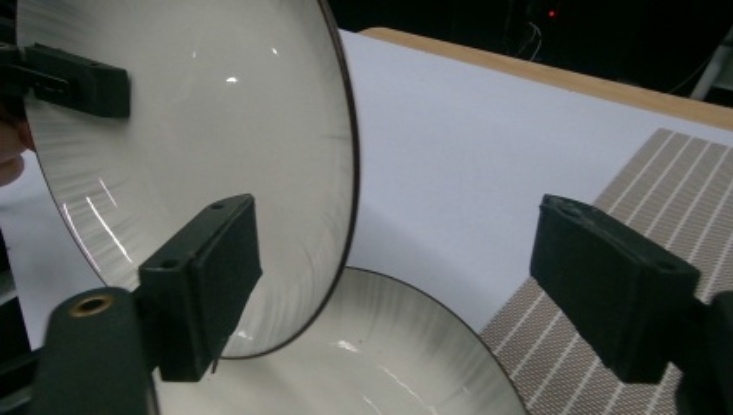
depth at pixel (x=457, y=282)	228 millimeters
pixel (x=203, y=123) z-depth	162 millimeters
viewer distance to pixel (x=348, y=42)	566 millimeters
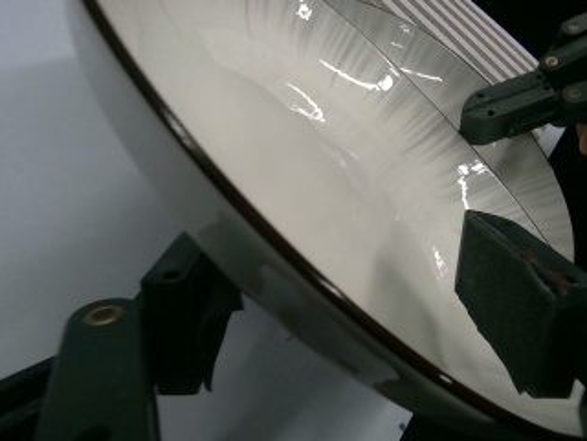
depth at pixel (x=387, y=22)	206 millimeters
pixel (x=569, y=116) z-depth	172 millimeters
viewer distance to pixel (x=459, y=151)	199 millimeters
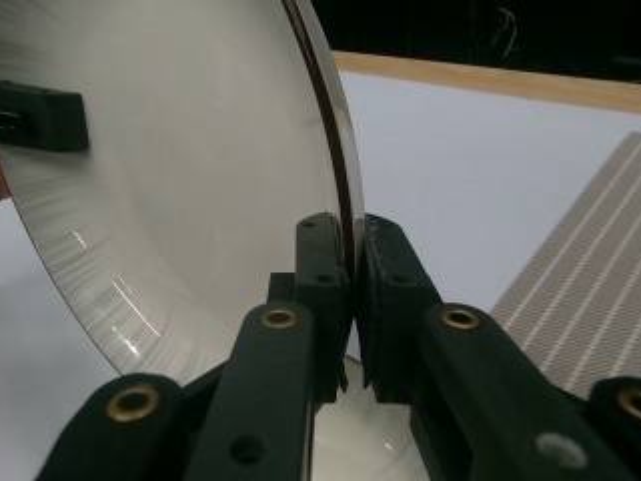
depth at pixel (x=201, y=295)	173 millimeters
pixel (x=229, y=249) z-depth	160 millimeters
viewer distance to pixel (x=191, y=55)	136 millimeters
